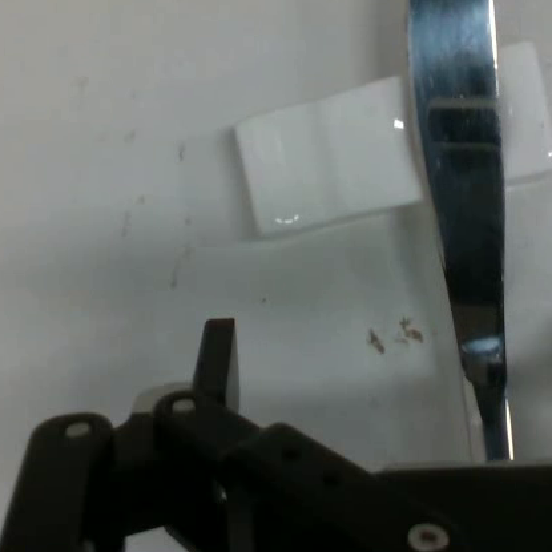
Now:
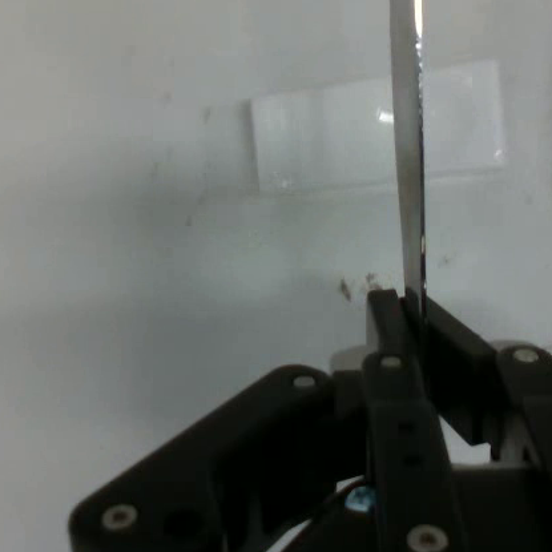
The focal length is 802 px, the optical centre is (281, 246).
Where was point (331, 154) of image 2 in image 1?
[343, 178]
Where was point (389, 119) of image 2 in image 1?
[406, 127]
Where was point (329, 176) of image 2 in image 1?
[342, 205]
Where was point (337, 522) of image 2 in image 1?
on the gripper
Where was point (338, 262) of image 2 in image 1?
[365, 309]
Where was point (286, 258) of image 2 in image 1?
[300, 311]
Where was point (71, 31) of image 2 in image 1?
[5, 67]
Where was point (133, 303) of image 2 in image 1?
[116, 390]
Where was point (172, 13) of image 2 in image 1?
[126, 33]
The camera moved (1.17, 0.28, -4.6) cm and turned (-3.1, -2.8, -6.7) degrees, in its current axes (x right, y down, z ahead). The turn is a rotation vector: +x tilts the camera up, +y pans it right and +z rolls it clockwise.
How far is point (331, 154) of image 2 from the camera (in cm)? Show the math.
Match in image 1: (343, 178)
Lens distortion: small
With the camera's turn undone = (343, 178) rotated by (3.1, 2.8, 6.7) degrees = (393, 144)
Shift in x = 393 − 331 = 62 px
Pixels from centre = 393 − 281 = 112 px
Depth = (focal length × move right − pixels from centre × move ahead) / shift = (802 × 1.17 − 112 × (-4.6)) / 62 = (938.34 − (-515.2)) / 62 = 1453.54 / 62 = 23.4 cm
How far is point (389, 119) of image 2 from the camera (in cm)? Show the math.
Match in image 1: (406, 127)
Lens distortion: small
With the camera's turn undone = (406, 127) rotated by (3.1, 2.8, 6.7) degrees = (464, 99)
Shift in x = 464 − 389 = 75 px
Pixels from centre = 464 − 281 = 183 px
Depth = (focal length × move right − pixels from centre × move ahead) / shift = (802 × 1.17 − 183 × (-4.6)) / 75 = (938.34 − (-841.8)) / 75 = 1780.14 / 75 = 23.7 cm
